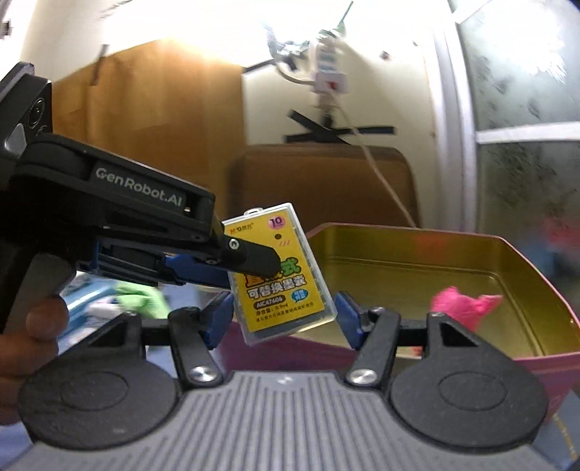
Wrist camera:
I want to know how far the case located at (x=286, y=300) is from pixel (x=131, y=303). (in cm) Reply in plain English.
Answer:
The 3D distance between the case located at (x=286, y=300) and pixel (x=131, y=303) comes to 19.7 centimetres.
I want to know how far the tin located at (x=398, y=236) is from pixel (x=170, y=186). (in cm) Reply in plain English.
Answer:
The 3D distance between the tin located at (x=398, y=236) and pixel (x=170, y=186) comes to 37.4 centimetres.
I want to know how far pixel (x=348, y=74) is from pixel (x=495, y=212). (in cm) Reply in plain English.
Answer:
The 3D distance between pixel (x=348, y=74) and pixel (x=495, y=212) comes to 39.2 centimetres.
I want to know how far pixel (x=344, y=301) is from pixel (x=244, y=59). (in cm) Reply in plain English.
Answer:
The 3D distance between pixel (x=344, y=301) and pixel (x=244, y=59) comes to 53.2 centimetres.
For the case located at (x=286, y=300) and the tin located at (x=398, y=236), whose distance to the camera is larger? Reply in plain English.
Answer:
Of the case located at (x=286, y=300) and the tin located at (x=398, y=236), the more remote from the camera is the tin.
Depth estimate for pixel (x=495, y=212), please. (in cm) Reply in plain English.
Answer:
In this image, the depth of pixel (x=495, y=212) is roughly 37.4 centimetres.
